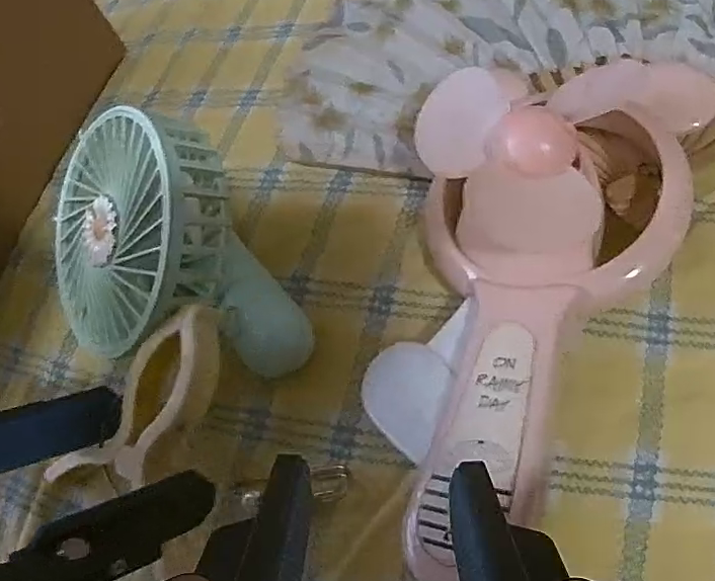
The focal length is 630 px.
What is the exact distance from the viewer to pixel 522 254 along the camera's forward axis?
0.166 metres

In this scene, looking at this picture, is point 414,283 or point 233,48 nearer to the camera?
point 414,283

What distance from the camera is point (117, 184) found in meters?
0.180

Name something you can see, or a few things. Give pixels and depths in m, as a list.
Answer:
- handheld fan (524, 249): 0.165 m

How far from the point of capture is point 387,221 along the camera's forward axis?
0.214 meters

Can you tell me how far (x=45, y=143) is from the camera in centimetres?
26.9

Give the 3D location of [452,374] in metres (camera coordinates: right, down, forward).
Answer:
(0.025, 0.022, 0.165)

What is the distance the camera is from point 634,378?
0.166 metres

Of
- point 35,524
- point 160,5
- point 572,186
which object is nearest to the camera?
point 572,186

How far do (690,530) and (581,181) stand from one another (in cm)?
9.9

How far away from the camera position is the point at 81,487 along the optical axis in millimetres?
190

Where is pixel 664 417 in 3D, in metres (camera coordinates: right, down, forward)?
(0.087, 0.035, 0.158)

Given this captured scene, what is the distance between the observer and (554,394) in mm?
150

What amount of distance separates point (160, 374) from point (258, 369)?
0.032 metres

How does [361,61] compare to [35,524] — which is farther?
[361,61]

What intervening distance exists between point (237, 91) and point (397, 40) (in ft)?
0.247

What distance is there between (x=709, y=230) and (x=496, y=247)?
3.08 inches

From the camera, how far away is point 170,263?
0.164 meters
